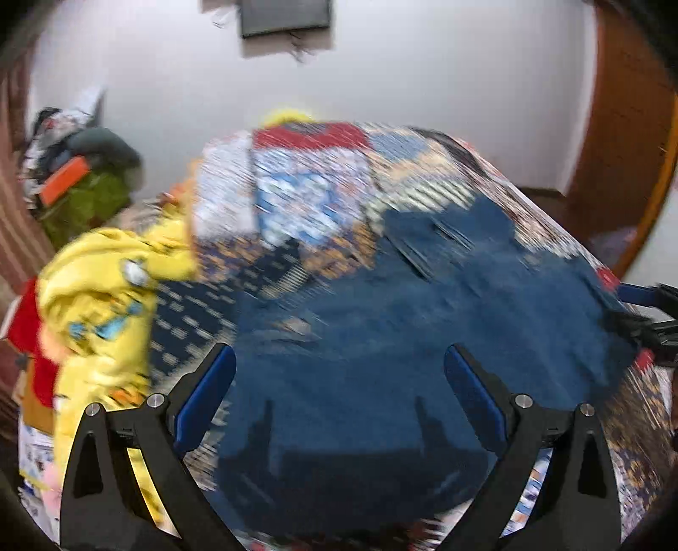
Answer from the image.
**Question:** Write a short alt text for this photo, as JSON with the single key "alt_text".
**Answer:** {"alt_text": "A dark blue garment spread out on a bed with a patchwork cover, seen past black gripper fingers with blue pads"}

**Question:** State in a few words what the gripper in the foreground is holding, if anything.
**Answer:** nothing; its jaws are open

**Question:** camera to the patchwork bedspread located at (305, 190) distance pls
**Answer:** 0.416 m.

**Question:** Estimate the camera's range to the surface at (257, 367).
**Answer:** 0.198 m.

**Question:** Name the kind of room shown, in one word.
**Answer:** bedroom

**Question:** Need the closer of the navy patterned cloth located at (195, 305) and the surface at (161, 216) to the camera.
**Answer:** The navy patterned cloth located at (195, 305).

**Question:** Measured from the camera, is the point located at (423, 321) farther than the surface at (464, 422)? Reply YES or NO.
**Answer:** YES.

